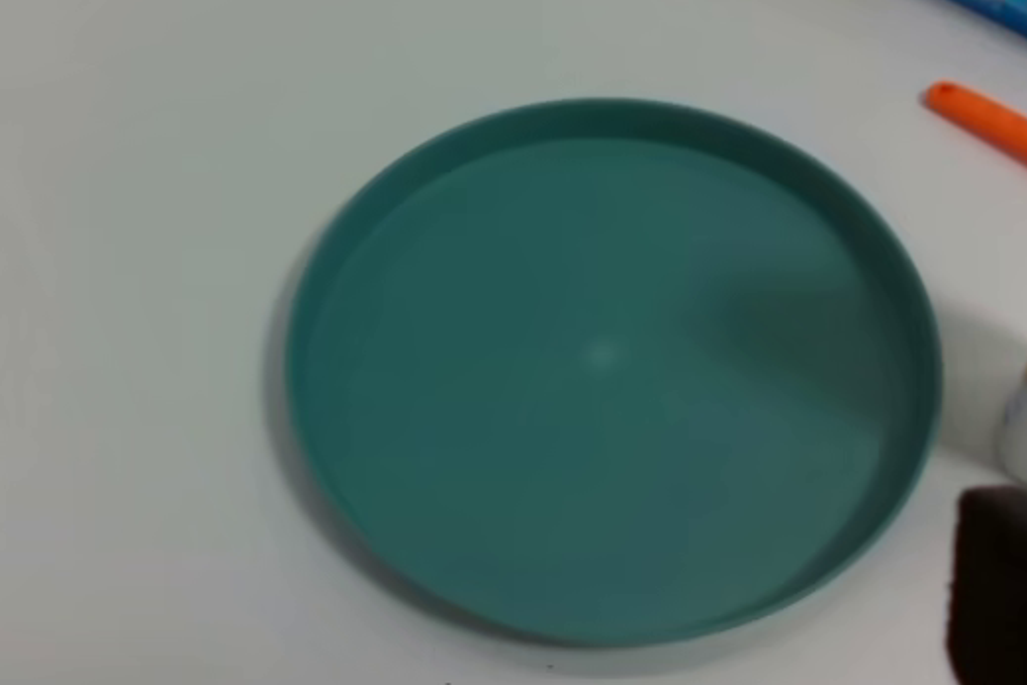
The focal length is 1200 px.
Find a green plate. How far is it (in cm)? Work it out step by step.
Pixel: (614, 355)
Edge pixels: (287, 372), (938, 372)
Span in pixels = 938 - 287 = 651 px
Real span ~ 22.2 cm
Depth = focal length * real span / span in pixels = 1200 * 22.2 / 651 = 40.9 cm
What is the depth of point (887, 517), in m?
0.371
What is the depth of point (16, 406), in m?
0.437
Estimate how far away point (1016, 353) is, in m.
0.428
